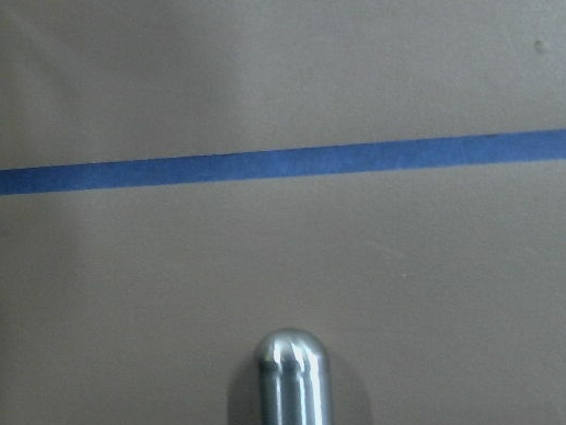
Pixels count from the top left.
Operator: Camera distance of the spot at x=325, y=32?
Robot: 0.181m.
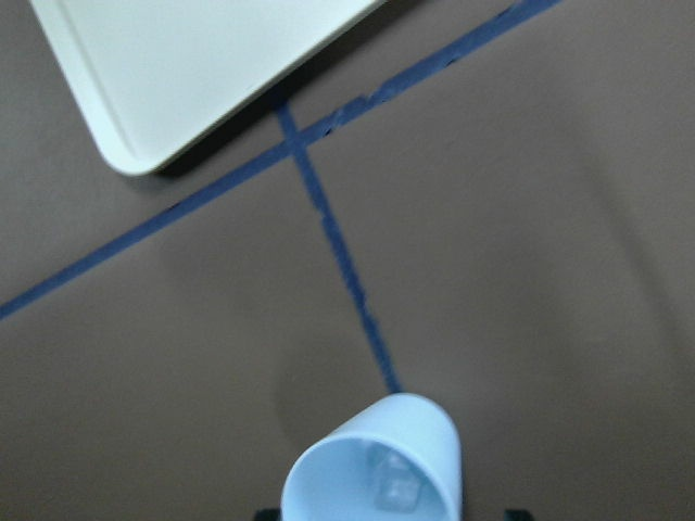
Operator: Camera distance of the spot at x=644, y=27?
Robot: 0.235m.
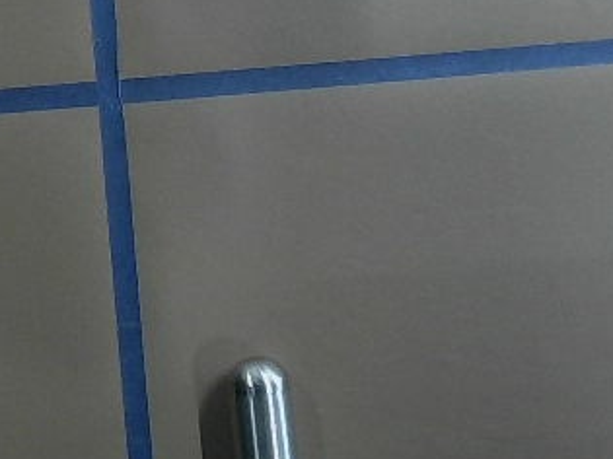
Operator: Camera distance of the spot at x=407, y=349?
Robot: 0.368m.
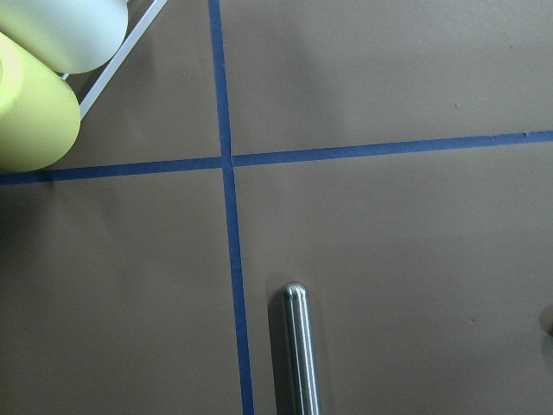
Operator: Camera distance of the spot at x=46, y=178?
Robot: 0.349m.
